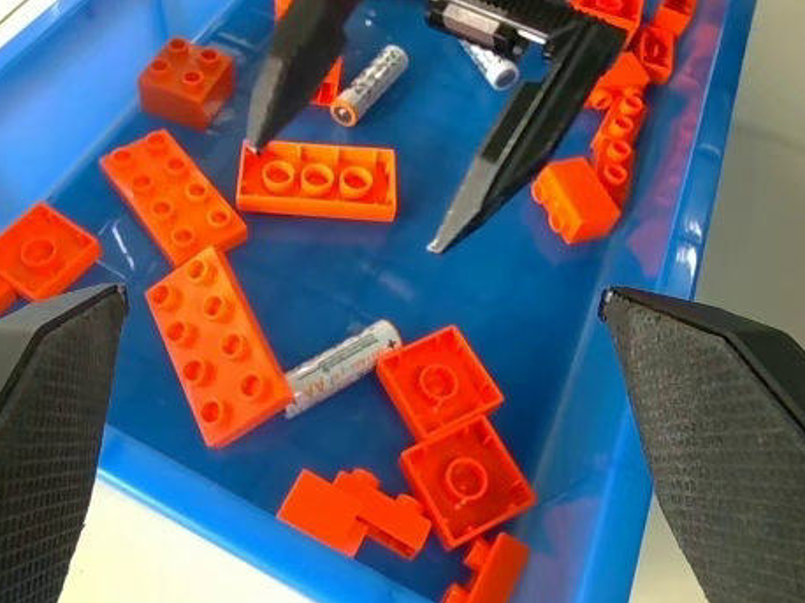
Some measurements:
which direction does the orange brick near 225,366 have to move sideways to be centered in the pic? right
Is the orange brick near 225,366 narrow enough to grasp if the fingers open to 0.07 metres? Yep
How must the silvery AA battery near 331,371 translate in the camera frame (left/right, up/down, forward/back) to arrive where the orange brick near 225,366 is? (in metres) left by 0.033, up by 0.003, back by 0.006
